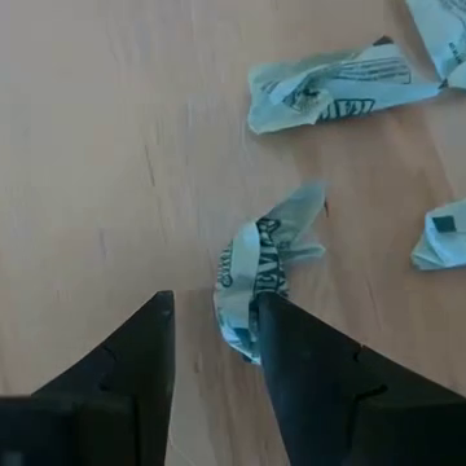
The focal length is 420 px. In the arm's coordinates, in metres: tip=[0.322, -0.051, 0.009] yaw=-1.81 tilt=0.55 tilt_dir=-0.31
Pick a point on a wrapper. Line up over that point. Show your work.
Wrapper: pixel (234, 322)
Spot straight below the gripper: (217, 311)
Gap right in the picture ≈ 0.004 m
Gap up in the picture ≈ -0.003 m
Picture right, in the arm's axes = (cos(yaw), sin(yaw)) = (cos(-1.81), sin(-1.81)) = (-0.237, -0.972)
Picture up, in the arm's axes = (-sin(yaw), cos(yaw)) = (0.972, -0.237)
Move = gap right × picture right + gap up × picture up = 0.004 × (-0.237, -0.972) + (-0.003) × (0.972, -0.237) = (-0.004, -0.003) m
Goal = tip + move = (0.322, -0.051) + (-0.004, -0.003) = (0.318, -0.054) m
Distance to move = √((-0.004)² + (-0.003)²) = 0.005 m
Lined up to begin with (within 0.02 m)? 0.005 < 0.02, so yes
